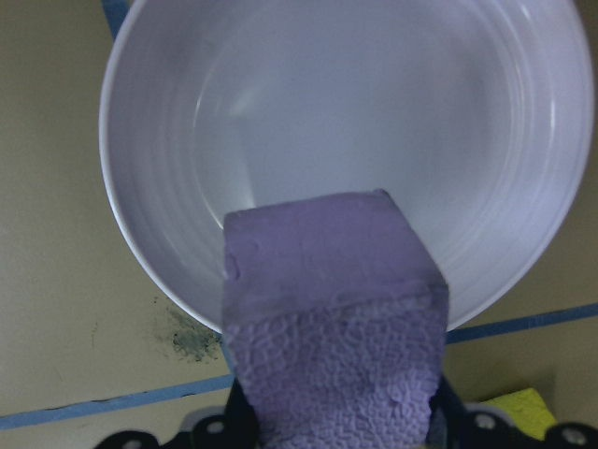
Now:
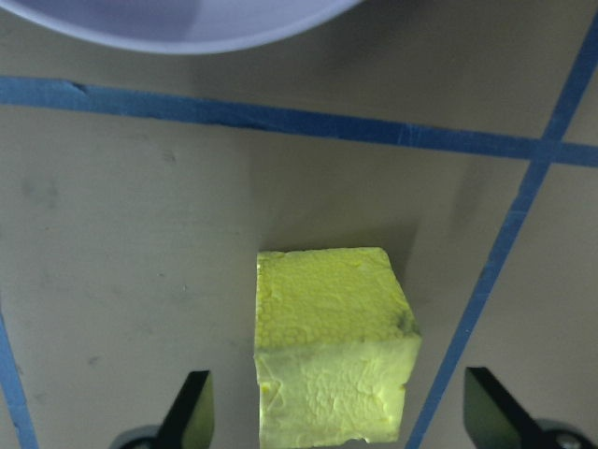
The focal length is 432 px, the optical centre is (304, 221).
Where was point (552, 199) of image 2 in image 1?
out of view
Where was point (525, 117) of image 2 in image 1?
out of view
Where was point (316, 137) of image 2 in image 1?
[472, 340]
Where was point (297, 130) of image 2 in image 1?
[459, 340]
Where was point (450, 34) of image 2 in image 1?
[548, 264]
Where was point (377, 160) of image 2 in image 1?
[517, 340]
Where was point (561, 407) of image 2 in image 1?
out of view
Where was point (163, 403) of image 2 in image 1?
out of view
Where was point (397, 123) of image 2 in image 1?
[525, 317]
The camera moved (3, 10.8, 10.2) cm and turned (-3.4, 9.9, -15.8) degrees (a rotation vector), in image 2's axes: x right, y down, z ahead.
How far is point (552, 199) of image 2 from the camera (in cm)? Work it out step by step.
In image 1: out of view, so can't triangulate
Estimated depth ≈ 20.1 cm
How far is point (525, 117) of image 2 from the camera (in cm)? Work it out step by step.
In image 1: out of view, so can't triangulate
Estimated depth ≈ 17.8 cm
